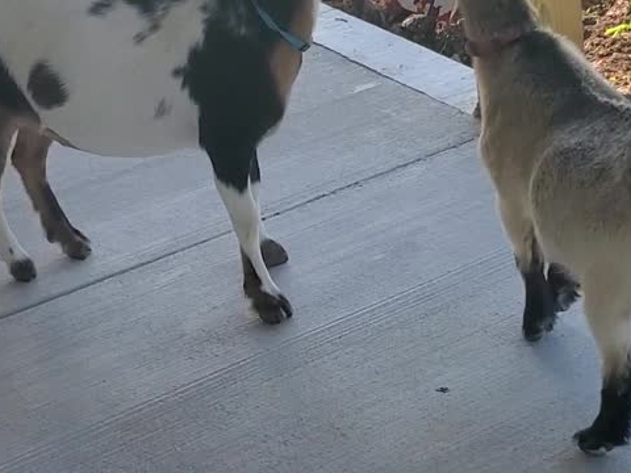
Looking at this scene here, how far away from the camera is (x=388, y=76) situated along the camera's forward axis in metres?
5.17

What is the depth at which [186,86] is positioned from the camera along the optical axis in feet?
11.6

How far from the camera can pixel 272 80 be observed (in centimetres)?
354

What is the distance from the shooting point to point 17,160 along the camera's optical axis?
4.13 metres

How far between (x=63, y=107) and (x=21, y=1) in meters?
0.31

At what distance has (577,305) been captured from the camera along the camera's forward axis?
377cm

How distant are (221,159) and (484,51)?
0.82 metres

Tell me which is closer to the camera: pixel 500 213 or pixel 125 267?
pixel 500 213

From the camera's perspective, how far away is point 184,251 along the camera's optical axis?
4.21 m

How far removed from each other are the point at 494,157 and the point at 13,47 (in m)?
1.38

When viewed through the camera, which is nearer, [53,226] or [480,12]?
[480,12]

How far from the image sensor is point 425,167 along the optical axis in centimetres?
452

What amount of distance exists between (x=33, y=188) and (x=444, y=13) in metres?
2.33

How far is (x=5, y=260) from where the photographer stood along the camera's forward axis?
411 centimetres

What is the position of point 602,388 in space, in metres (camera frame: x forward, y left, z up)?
(3.08, -0.69, -0.36)

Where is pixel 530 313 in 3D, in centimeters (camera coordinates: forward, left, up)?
(357, -60, -21)

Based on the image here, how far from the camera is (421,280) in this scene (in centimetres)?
394

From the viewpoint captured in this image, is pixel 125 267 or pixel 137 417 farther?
pixel 125 267

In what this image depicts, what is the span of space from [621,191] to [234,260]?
5.31ft

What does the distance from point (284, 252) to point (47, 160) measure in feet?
3.81

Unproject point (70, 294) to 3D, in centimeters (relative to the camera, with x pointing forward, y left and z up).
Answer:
(405, 77, -18)
